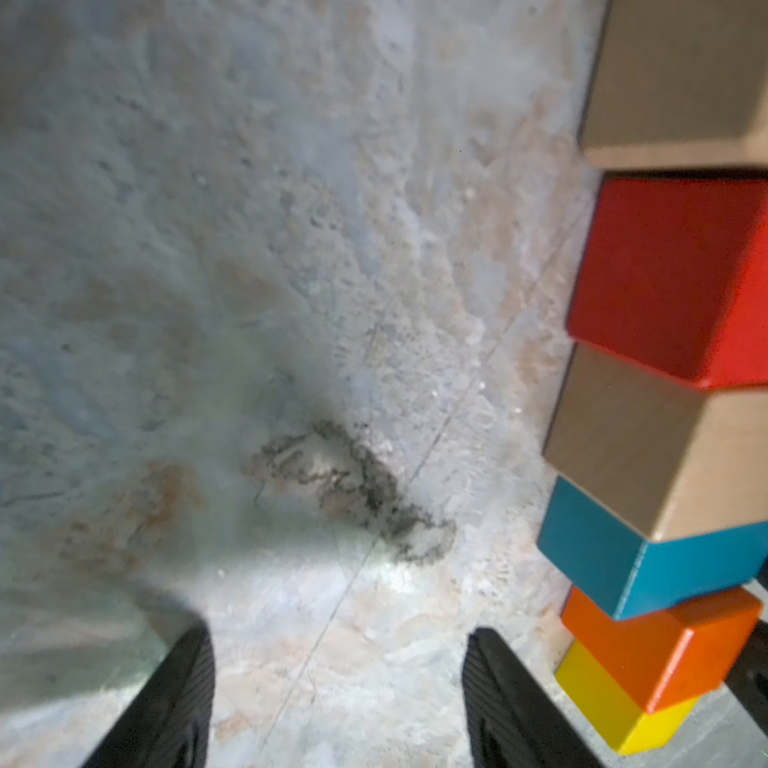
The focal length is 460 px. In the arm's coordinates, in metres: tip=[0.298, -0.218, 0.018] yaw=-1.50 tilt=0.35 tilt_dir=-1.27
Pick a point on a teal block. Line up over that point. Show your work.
Teal block: at (636, 576)
Going straight down, the gripper lands at: (320, 612)
Gap right in the picture ≈ 0.063 m
Gap up in the picture ≈ 0.011 m
Picture right, in the arm's axes = (cos(yaw), sin(yaw)) = (cos(-1.50), sin(-1.50)) = (0.071, -0.997)
Picture up, in the arm's axes = (-sin(yaw), cos(yaw)) = (0.997, 0.071)
Move = gap right × picture right + gap up × picture up = 0.063 × (0.071, -0.997) + 0.011 × (0.997, 0.071) = (0.015, -0.062) m
Target = tip + move = (0.298, -0.218) + (0.015, -0.062) = (0.313, -0.280) m
Distance to move = √(0.015² + (-0.062)²) = 0.064 m
Lined up to begin with (within 0.02 m)? 0.064 ≥ 0.02, so no
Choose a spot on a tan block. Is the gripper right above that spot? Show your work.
Tan block: at (695, 462)
Going straight down, the gripper lands at: (320, 612)
Gap right in the picture ≈ 0.060 m
Gap up in the picture ≈ 0.041 m
Picture right, in the arm's axes = (cos(yaw), sin(yaw)) = (cos(-1.50), sin(-1.50)) = (0.071, -0.997)
Picture up, in the arm's axes = (-sin(yaw), cos(yaw)) = (0.997, 0.071)
Move = gap right × picture right + gap up × picture up = 0.060 × (0.071, -0.997) + 0.041 × (0.997, 0.071) = (0.045, -0.057) m
Target = tip + move = (0.298, -0.218) + (0.045, -0.057) = (0.343, -0.275) m
Distance to move = √(0.045² + (-0.057)²) = 0.073 m
Lined up (within 0.02 m)? 0.073 ≥ 0.02, so no
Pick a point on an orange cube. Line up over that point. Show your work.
Orange cube: at (668, 653)
Going straight down, the gripper lands at: (320, 612)
Gap right in the picture ≈ 0.077 m
Gap up in the picture ≈ -0.013 m
Picture right, in the arm's axes = (cos(yaw), sin(yaw)) = (cos(-1.50), sin(-1.50)) = (0.071, -0.997)
Picture up, in the arm's axes = (-sin(yaw), cos(yaw)) = (0.997, 0.071)
Move = gap right × picture right + gap up × picture up = 0.077 × (0.071, -0.997) + (-0.013) × (0.997, 0.071) = (-0.007, -0.078) m
Target = tip + move = (0.298, -0.218) + (-0.007, -0.078) = (0.291, -0.296) m
Distance to move = √((-0.007)² + (-0.078)²) = 0.078 m
Lined up to begin with (within 0.02 m)? 0.078 ≥ 0.02, so no
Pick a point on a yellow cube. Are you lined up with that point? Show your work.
Yellow cube: at (631, 730)
Going straight down, the gripper lands at: (320, 612)
Gap right in the picture ≈ 0.083 m
Gap up in the picture ≈ -0.048 m
Picture right, in the arm's axes = (cos(yaw), sin(yaw)) = (cos(-1.50), sin(-1.50)) = (0.071, -0.997)
Picture up, in the arm's axes = (-sin(yaw), cos(yaw)) = (0.997, 0.071)
Move = gap right × picture right + gap up × picture up = 0.083 × (0.071, -0.997) + (-0.048) × (0.997, 0.071) = (-0.042, -0.086) m
Target = tip + move = (0.298, -0.218) + (-0.042, -0.086) = (0.256, -0.304) m
Distance to move = √((-0.042)² + (-0.086)²) = 0.096 m
Lined up (within 0.02 m)? 0.096 ≥ 0.02, so no
